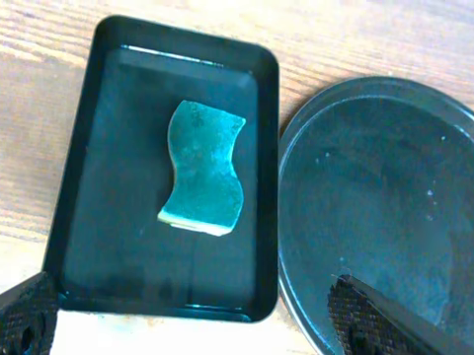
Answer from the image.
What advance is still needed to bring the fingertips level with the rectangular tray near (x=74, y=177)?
Approximately 18.2 cm.
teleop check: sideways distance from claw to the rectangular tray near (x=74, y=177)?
Maybe 10.5 cm left.
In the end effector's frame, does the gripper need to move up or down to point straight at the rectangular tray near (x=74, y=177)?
Shift down.
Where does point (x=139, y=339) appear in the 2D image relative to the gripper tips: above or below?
Point (x=139, y=339) appears below the gripper tips in the 2D image.
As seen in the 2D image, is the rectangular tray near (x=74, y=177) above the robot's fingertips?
Yes.
